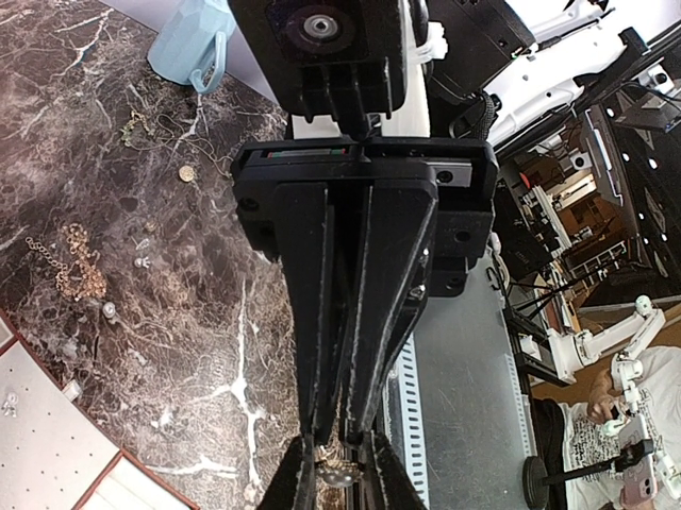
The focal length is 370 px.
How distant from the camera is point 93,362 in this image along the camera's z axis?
200 millimetres

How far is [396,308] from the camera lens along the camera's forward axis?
10.1 centimetres

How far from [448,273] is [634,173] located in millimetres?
5241

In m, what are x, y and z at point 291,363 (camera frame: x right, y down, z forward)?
(-0.036, 0.096, 0.317)

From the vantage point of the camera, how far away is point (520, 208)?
3385 mm

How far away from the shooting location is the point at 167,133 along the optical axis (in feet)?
1.110

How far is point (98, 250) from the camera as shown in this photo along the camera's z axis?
238 millimetres

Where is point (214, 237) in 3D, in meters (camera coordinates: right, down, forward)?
(-0.108, -0.018, 0.324)

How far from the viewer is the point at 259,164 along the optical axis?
0.426ft

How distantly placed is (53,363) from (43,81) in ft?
0.886

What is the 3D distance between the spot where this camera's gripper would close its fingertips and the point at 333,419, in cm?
0.9

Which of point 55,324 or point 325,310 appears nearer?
point 325,310

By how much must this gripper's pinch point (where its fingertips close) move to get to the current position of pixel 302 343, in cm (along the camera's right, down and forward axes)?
(-1.1, -3.0, 0.7)

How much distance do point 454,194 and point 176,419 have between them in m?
0.227

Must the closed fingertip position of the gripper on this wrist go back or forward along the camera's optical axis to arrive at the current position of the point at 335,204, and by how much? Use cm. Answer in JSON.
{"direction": "forward", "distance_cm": 2.9}

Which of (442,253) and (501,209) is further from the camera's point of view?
(501,209)

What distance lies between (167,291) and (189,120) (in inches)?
8.29

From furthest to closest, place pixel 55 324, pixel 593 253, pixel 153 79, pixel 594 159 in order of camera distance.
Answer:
pixel 593 253 > pixel 594 159 > pixel 153 79 > pixel 55 324

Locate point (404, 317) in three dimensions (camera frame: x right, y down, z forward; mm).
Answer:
(28, 23, 138)

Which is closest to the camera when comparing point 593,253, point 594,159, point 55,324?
point 55,324

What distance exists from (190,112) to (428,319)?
16.55 inches

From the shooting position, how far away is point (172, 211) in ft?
0.997

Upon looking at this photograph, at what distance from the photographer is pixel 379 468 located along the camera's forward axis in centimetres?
7.2

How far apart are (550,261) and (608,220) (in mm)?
1521

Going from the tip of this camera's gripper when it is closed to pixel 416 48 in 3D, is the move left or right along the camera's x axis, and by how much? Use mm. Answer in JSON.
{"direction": "right", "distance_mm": 23}

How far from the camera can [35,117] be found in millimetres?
233

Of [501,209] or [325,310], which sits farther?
[501,209]
